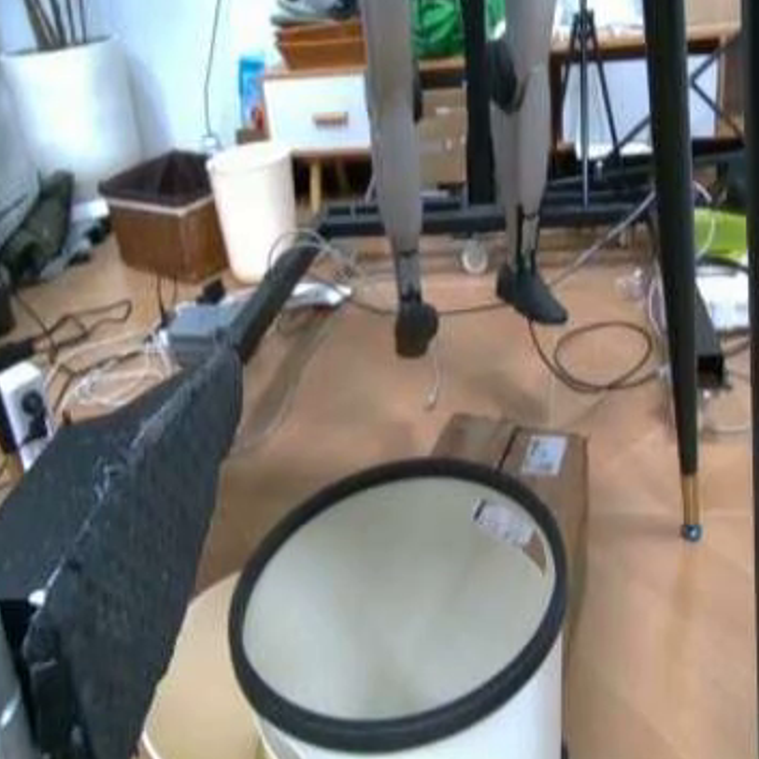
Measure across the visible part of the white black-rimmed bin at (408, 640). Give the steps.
Physical size ≈ 20.9 cm
Edges: (231, 640), (560, 640)
Size in the image = 560 - 231 = 329 px
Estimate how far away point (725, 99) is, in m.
2.144
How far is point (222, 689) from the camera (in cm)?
75.0
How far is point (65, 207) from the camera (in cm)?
234.8
